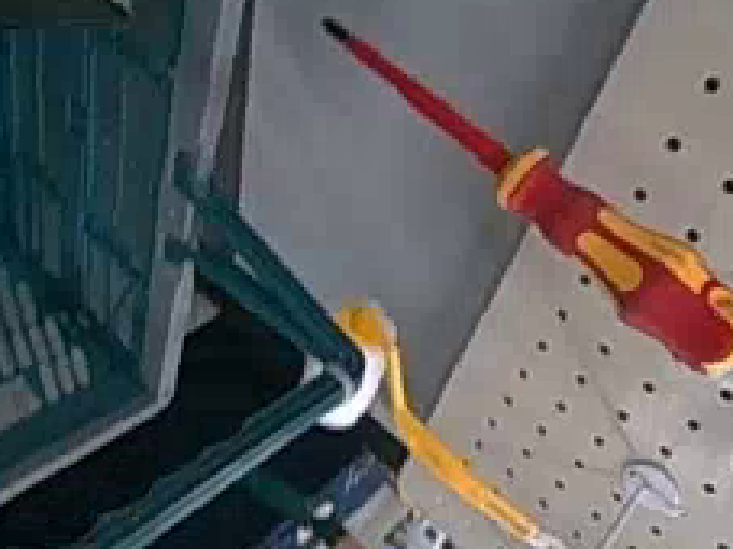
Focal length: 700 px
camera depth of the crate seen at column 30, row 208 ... 45 cm.
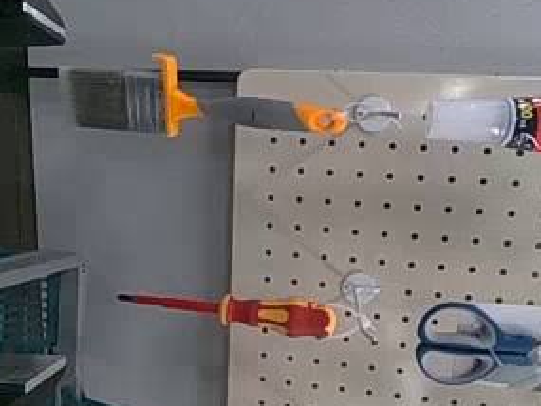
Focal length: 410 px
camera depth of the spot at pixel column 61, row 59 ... 47 cm.
